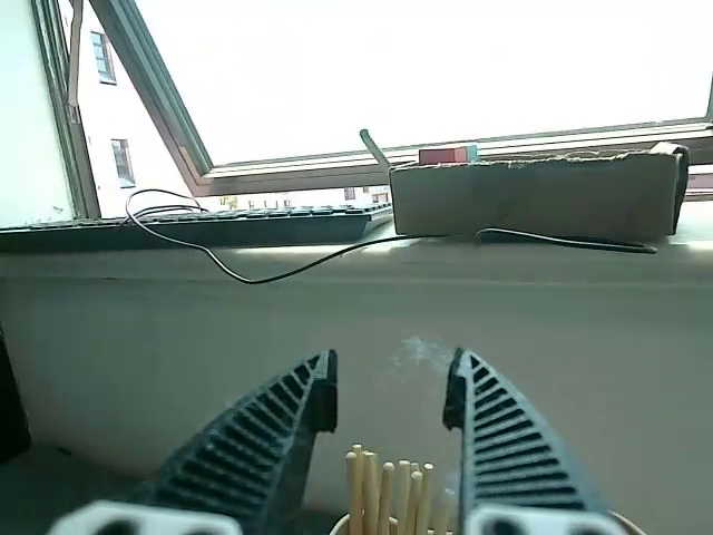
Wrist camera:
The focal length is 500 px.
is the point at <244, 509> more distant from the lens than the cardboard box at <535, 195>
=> No
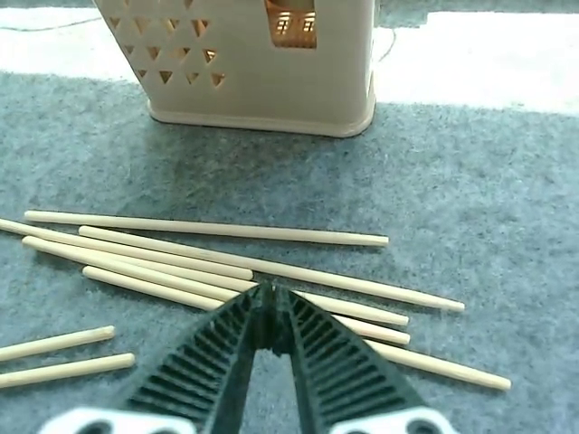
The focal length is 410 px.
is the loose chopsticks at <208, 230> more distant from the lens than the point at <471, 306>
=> Yes
